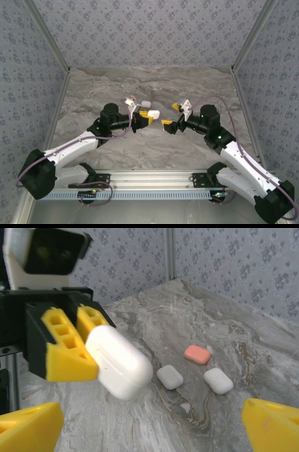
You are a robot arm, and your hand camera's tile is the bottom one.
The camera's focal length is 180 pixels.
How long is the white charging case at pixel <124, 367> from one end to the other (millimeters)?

Approx. 57 millimeters.

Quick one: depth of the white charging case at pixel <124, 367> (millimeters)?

Approx. 127 millimeters.

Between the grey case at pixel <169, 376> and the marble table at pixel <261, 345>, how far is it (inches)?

Approx. 10.4 inches.

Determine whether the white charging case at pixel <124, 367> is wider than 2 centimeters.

Yes.

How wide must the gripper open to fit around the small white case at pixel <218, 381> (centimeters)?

Approx. 5.9 centimeters.

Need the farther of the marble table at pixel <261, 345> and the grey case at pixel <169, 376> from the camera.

The marble table.

